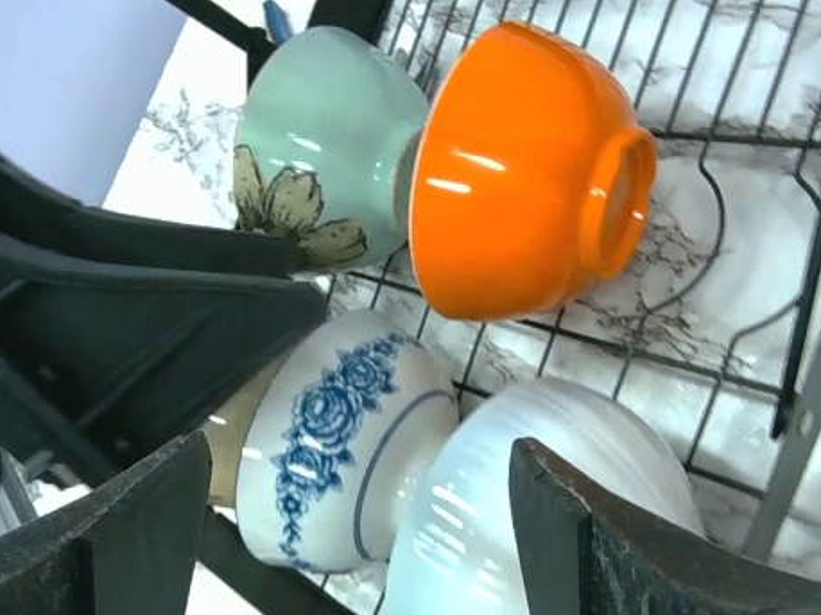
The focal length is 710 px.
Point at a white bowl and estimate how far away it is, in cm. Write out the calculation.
Pixel: (359, 411)
Edges: (280, 563), (400, 333)
Apparent size = √((400 − 280)² + (563 − 333)²) = 259 px
True size ≈ 10.3 cm
Distance from the camera = focal length × true size / apparent size = 710 × 10.3 / 259 = 28.2 cm
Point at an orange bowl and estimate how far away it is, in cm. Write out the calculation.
Pixel: (533, 176)
Edges: (508, 317), (559, 36)
Apparent size = √((559 − 508)² + (317 − 36)²) = 286 px
True size ≈ 10.0 cm
Distance from the camera = focal length × true size / apparent size = 710 × 10.0 / 286 = 24.8 cm
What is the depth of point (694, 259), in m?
0.295
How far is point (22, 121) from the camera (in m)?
0.608
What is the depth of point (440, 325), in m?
0.372
